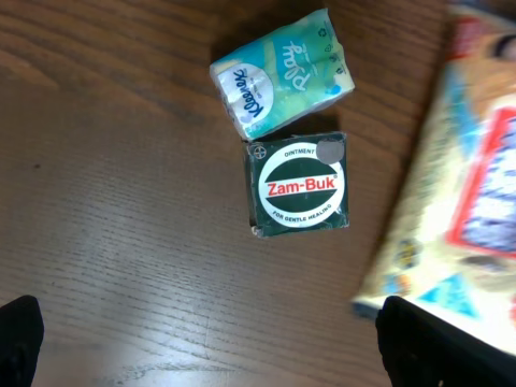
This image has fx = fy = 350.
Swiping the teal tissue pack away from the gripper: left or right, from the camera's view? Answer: right
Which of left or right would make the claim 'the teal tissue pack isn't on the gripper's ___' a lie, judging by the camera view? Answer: right
